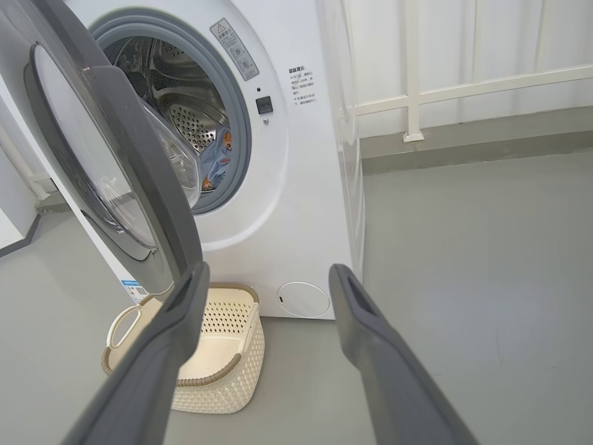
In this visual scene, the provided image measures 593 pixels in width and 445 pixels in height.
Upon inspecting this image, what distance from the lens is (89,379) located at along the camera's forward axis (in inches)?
24.33

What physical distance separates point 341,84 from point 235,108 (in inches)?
6.80

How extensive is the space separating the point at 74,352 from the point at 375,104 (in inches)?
46.02

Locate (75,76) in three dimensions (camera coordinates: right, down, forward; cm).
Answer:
(-16.5, -11.0, 20.5)

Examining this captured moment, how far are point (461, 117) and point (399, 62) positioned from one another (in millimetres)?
333

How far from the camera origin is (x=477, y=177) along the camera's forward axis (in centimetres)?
102.8

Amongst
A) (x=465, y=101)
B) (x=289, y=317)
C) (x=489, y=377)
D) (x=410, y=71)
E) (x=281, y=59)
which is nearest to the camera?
(x=281, y=59)

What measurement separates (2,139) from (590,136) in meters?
2.489

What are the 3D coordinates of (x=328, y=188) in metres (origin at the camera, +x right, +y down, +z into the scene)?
(0.046, -0.050, 0.451)

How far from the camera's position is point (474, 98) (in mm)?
1138

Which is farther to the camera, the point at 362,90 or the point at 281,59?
the point at 362,90

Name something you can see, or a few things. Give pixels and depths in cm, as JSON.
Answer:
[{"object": "washing machine", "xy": [309, 204], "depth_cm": 47.3}, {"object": "door", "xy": [136, 167], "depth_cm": 22.3}, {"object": "grey-blue rubber seal", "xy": [242, 123], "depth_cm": 43.6}, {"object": "round white cap", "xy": [304, 299], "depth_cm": 58.7}, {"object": "clothes", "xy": [218, 157], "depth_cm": 58.7}, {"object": "basket", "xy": [229, 383], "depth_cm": 43.3}]

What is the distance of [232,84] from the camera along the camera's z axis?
16.12 inches

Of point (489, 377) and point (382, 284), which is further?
point (382, 284)

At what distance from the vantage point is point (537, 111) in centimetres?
113.3

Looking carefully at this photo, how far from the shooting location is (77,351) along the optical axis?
69.2cm

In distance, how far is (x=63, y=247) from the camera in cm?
121.1

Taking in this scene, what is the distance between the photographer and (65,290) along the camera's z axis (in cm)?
93.8
